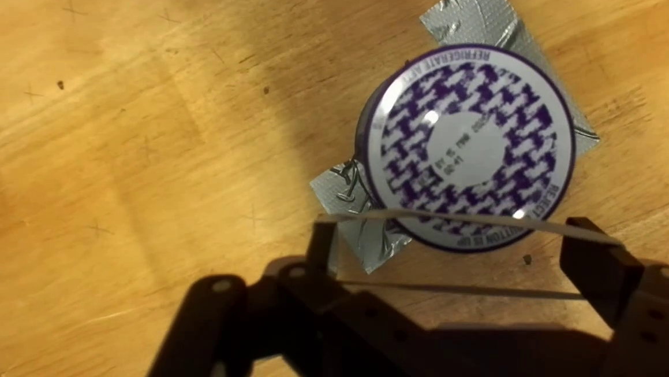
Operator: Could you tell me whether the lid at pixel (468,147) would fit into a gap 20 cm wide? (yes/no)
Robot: yes
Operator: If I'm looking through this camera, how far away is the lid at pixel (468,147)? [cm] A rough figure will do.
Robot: roughly 14 cm
